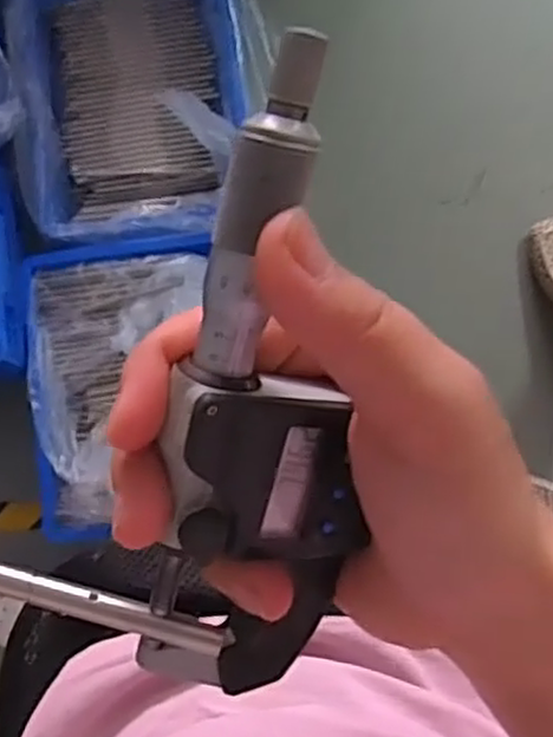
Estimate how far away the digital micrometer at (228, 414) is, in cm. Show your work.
Endpoints: (308, 28), (245, 692)
Actual span ≈ 15.5 cm
Apparent span = √((308 - 245)² + (692 - 28)²) = 667 px
Focal length ≈ 830 px
Depth = focal length × actual span / apparent span = 830 × 15.5 / 667 = 19.3 cm
